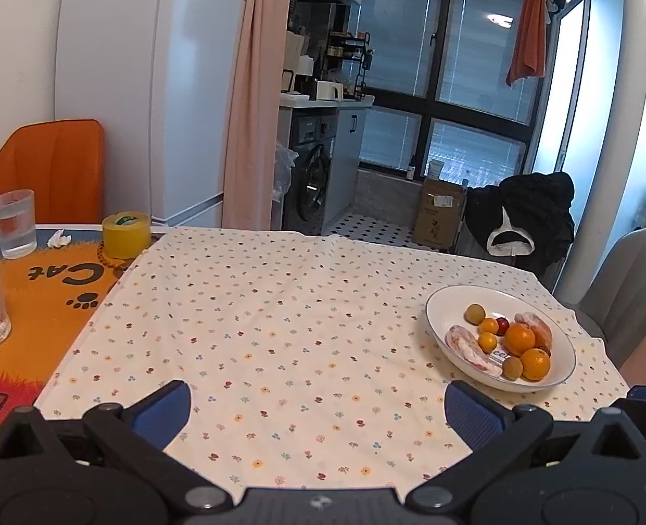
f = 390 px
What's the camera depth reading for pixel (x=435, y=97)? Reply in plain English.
2673mm or so.
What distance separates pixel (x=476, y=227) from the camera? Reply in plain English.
The depth is 1335mm.
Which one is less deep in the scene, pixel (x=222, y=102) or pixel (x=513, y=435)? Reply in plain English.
The nearer one is pixel (x=513, y=435).
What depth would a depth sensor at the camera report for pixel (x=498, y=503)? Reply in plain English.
I'd estimate 51mm.
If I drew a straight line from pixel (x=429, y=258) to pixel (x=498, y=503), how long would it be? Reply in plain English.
I get 661mm.
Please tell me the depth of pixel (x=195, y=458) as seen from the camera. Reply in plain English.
That's 267mm.
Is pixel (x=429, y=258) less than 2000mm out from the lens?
Yes
